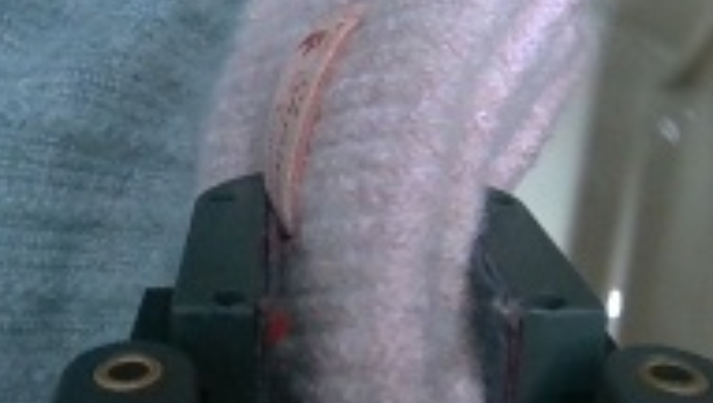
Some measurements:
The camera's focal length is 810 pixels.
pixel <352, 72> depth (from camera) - 10 cm
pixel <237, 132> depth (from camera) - 11 cm
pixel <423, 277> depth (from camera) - 9 cm
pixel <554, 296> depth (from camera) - 8 cm
